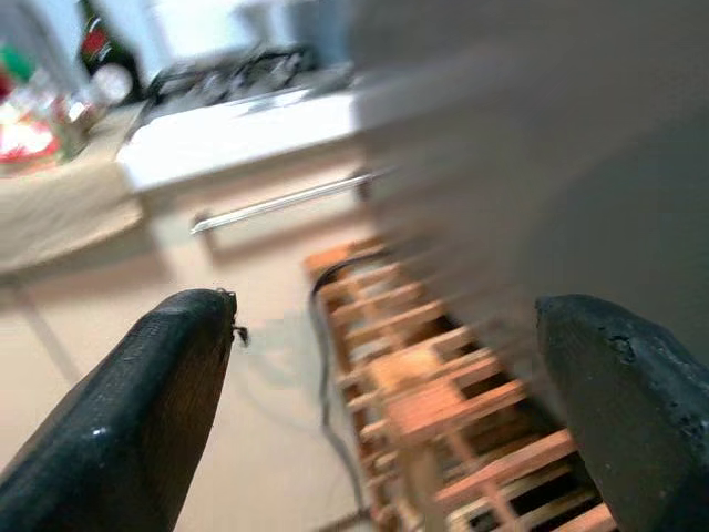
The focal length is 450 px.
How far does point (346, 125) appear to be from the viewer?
486 mm

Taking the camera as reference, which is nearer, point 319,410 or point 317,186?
point 317,186

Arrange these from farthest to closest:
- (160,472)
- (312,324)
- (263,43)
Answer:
(263,43), (312,324), (160,472)

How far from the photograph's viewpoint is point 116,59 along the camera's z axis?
2.626 feet

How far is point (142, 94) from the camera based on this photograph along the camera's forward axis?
839mm

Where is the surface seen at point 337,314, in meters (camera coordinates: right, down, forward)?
(-0.015, 0.056, 0.460)

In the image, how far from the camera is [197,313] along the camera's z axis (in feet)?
0.263

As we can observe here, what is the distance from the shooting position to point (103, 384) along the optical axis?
0.061m

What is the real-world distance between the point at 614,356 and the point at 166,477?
0.073 meters

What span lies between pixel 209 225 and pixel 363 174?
0.588 feet

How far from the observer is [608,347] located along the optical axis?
0.073 m

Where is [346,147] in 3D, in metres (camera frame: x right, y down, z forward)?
(-0.006, -0.127, 0.505)

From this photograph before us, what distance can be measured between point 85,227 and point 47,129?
0.105 meters

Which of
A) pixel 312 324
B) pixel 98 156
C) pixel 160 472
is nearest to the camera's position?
pixel 160 472

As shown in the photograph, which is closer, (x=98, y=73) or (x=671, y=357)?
(x=671, y=357)

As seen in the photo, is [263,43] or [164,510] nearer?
[164,510]

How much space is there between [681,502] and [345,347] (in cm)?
53.0

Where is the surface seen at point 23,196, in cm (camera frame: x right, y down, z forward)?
(-29.6, -5.7, 40.2)

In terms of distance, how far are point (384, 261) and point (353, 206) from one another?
7.6 cm

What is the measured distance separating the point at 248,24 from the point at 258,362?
0.539m

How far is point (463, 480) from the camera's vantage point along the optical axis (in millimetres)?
273

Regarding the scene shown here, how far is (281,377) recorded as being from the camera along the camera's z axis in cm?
60.6

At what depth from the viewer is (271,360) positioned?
1.932ft
